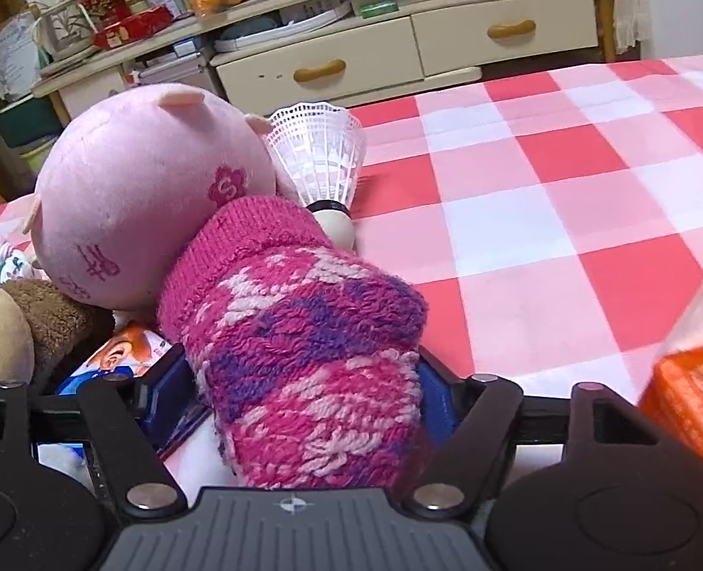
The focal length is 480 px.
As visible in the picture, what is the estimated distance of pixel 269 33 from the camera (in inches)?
45.99

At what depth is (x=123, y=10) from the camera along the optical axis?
50.04 inches

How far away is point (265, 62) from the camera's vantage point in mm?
1199

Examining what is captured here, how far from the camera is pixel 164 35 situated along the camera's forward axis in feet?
3.75

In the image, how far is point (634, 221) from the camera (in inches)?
9.19

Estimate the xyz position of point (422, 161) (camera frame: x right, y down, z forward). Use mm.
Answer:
(48, -82, 323)

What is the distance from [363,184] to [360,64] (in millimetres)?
1027

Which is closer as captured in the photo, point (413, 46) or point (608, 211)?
point (608, 211)

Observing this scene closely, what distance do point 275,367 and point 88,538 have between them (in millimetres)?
65

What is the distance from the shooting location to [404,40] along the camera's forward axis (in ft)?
3.82

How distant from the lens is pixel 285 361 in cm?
11.0

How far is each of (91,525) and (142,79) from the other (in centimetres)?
142.8

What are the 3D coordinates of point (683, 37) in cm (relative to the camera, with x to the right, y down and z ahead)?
(106.0, -72.1, 113.7)

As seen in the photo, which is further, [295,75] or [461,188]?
[295,75]

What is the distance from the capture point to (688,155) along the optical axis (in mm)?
259

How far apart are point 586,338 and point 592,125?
189 millimetres

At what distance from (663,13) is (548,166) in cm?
138.4

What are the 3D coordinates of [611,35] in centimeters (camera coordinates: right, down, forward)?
(79.9, -71.0, 119.0)

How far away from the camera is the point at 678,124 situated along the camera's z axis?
11.22 inches

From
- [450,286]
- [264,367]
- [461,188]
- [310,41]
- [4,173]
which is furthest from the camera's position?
[4,173]

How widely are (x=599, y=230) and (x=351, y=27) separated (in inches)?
43.60

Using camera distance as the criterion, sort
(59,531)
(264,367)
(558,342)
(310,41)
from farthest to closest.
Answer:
(310,41)
(558,342)
(264,367)
(59,531)

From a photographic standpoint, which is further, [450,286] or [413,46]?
[413,46]
